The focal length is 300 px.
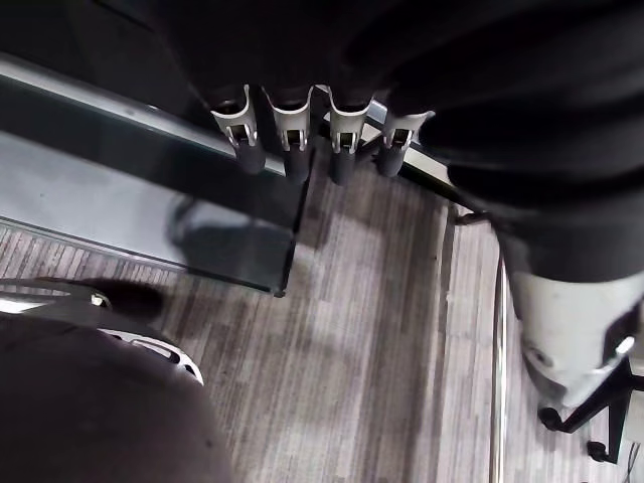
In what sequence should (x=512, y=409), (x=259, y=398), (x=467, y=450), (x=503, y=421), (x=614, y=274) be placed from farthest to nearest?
(x=512, y=409)
(x=467, y=450)
(x=503, y=421)
(x=259, y=398)
(x=614, y=274)

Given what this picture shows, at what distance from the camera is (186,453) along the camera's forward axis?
0.12m

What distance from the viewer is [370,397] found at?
68.9 cm

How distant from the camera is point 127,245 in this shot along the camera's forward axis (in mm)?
400

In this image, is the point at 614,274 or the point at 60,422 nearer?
the point at 614,274

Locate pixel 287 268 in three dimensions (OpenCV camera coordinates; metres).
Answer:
(-0.071, 0.027, 0.495)

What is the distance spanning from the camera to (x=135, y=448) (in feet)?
0.34

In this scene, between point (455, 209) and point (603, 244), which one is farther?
point (455, 209)

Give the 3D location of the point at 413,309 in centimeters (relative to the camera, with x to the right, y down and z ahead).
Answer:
(20.9, 14.7, 77.6)

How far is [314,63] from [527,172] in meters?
0.05

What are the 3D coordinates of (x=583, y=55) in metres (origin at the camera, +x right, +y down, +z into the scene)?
(0.039, -0.030, 0.046)

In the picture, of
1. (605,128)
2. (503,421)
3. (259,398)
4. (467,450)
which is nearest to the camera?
(605,128)

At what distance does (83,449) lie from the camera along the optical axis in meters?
0.09

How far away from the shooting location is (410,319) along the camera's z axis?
0.77m

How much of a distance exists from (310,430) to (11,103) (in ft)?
2.27

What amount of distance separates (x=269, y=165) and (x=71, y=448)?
0.46m

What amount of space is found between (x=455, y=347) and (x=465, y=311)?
10.6cm

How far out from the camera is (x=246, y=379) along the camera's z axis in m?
0.58

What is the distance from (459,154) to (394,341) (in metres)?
0.72

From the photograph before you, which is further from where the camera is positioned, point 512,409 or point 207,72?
point 512,409

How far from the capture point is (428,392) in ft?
2.50

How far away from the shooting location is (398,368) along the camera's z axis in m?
0.73

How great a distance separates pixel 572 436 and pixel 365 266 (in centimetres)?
90.9
